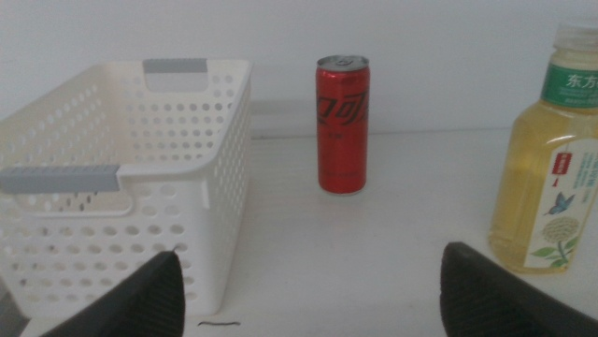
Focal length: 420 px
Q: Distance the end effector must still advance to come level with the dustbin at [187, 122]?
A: 38.1 cm
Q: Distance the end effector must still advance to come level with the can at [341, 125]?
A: 32.4 cm
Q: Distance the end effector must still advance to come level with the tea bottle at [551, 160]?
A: 18.6 cm
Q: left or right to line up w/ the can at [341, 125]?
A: Right
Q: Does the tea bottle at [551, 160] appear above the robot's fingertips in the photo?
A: Yes
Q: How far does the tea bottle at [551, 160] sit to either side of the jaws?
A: Right by 17.7 cm
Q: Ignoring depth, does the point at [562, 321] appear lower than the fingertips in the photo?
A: Yes
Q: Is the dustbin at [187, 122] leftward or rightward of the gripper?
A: Left
